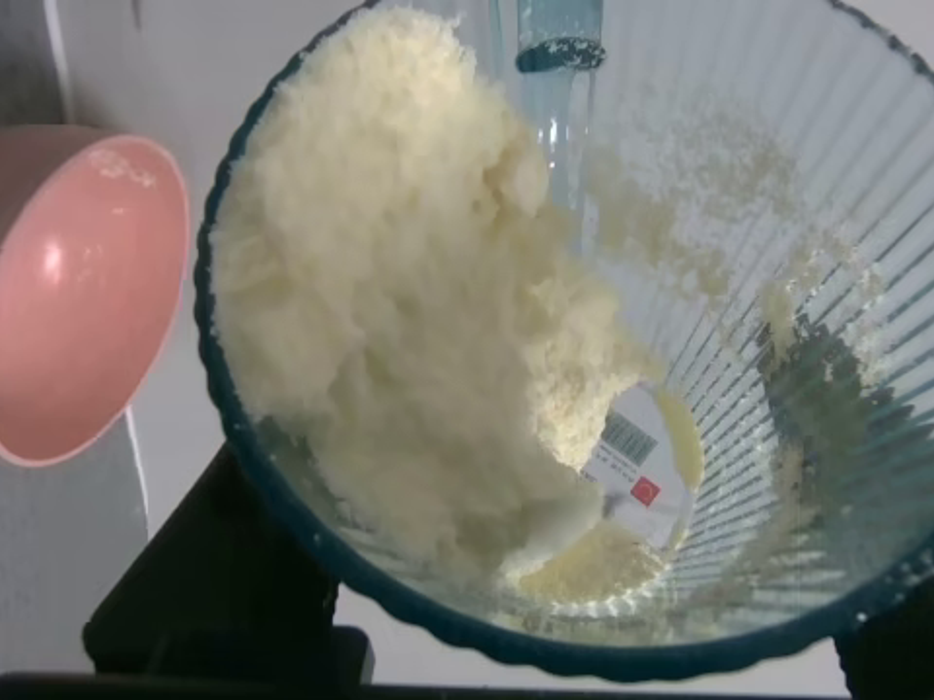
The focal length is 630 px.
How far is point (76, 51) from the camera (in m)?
0.298
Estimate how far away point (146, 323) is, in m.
0.338
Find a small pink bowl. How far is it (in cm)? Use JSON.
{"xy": [65, 308], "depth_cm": 31.2}
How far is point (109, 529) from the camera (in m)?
0.530
